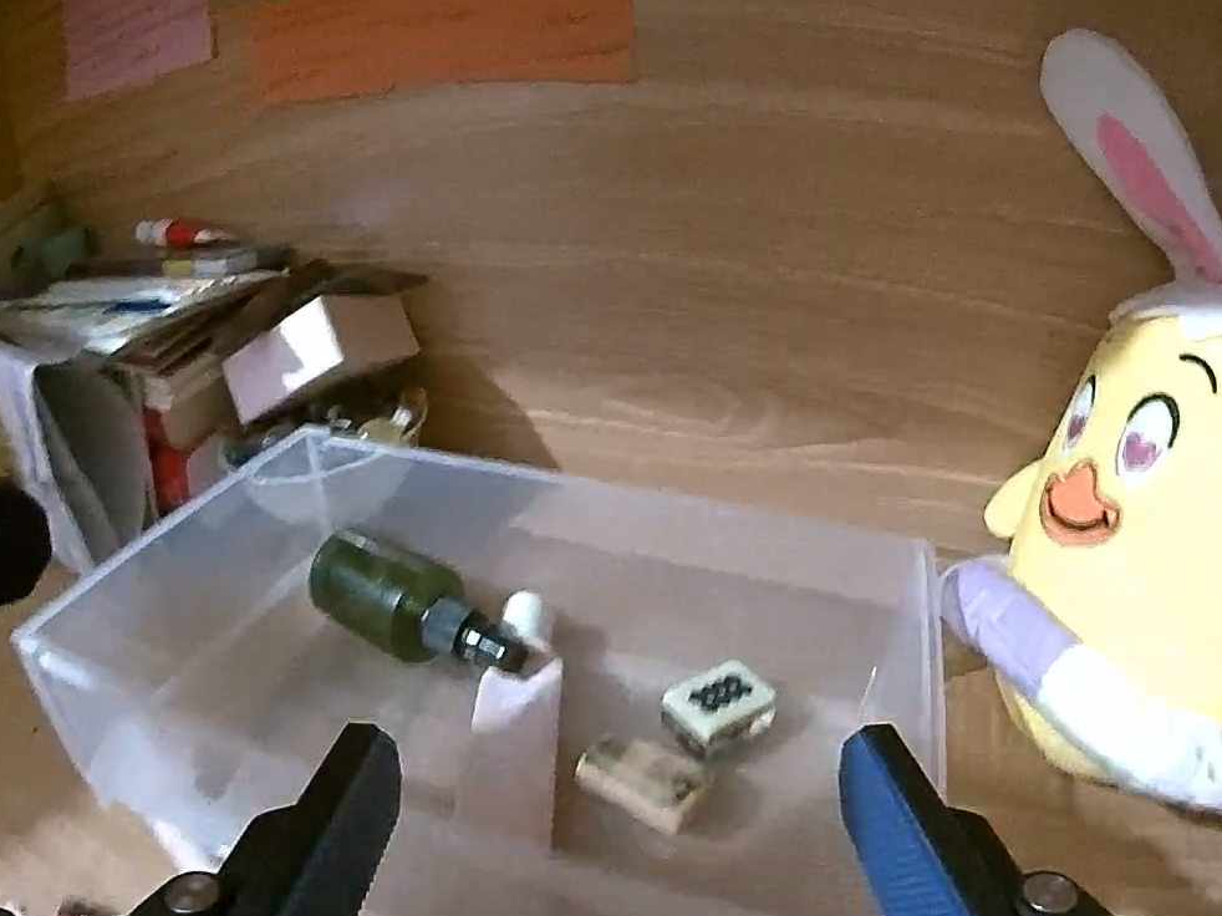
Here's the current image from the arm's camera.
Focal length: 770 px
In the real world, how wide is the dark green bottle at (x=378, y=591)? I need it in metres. Somewhere near 0.040 m.
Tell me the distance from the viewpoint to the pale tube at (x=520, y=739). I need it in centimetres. It's about 25.5 cm away.
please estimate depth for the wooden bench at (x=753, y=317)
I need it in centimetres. Looks like 33.1 cm.
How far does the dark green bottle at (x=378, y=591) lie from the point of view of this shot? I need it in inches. The camera is 11.0 in from the dark green bottle at (x=378, y=591).
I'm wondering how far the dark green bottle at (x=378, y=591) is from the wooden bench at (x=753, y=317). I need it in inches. Looks like 7.8 in.
